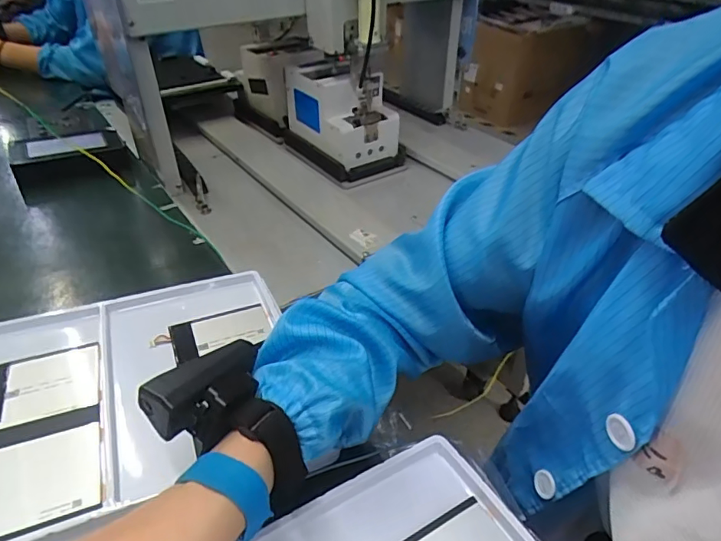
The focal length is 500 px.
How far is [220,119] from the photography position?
3.606 feet

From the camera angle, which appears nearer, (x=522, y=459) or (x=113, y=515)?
(x=113, y=515)

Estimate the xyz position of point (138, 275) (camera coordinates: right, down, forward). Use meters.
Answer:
(-0.288, 0.006, 0.643)

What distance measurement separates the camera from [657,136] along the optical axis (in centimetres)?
24.3

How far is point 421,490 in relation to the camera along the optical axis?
348mm

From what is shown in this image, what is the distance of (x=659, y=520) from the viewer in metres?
0.267

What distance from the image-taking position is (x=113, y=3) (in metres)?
0.691

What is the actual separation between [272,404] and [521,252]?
187 millimetres

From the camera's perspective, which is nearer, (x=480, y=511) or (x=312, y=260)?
(x=480, y=511)

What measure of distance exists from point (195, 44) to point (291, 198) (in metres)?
0.689

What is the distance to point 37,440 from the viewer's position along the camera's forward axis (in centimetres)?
38.2

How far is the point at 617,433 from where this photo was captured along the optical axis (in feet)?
0.910

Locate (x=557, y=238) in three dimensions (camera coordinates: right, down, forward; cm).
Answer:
(12.0, -1.9, 30.3)

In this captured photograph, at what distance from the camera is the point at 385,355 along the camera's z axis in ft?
1.163

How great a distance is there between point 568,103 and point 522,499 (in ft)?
0.999

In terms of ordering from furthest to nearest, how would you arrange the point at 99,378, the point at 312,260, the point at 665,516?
the point at 312,260
the point at 99,378
the point at 665,516

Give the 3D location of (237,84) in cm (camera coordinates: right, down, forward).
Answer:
(-27.0, -40.9, 109.4)

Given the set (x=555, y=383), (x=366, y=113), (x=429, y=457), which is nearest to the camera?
(x=555, y=383)

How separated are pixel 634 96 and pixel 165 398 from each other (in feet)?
0.963

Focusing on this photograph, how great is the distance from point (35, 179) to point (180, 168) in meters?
0.227

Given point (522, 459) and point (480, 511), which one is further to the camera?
point (522, 459)

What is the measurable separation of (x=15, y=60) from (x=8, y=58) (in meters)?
0.026

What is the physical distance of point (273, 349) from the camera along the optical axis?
34.7 centimetres
